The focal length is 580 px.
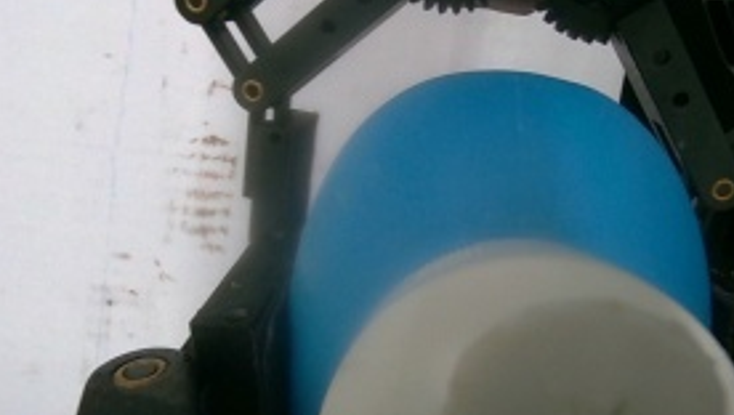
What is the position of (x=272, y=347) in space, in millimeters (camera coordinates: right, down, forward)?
(-12, 19, 78)

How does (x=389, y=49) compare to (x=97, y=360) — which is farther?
(x=97, y=360)

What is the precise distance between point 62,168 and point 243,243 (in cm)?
12.5

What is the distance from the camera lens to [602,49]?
1.100 feet

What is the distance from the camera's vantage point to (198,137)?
37.1 centimetres

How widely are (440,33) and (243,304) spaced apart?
300 mm

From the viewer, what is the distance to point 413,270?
0.06m

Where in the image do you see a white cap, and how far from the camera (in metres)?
(543, 411), 0.052 metres

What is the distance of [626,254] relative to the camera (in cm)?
6.4

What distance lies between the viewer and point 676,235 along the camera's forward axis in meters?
0.07

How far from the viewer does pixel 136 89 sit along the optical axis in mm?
374

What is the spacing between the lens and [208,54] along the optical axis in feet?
1.20

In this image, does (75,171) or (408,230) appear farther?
(75,171)

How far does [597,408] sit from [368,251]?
3.0 cm

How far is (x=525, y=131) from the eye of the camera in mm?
67

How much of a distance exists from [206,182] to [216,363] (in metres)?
0.31

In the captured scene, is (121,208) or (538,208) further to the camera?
(121,208)

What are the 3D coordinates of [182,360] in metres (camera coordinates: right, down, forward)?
(-0.023, 0.020, 0.076)
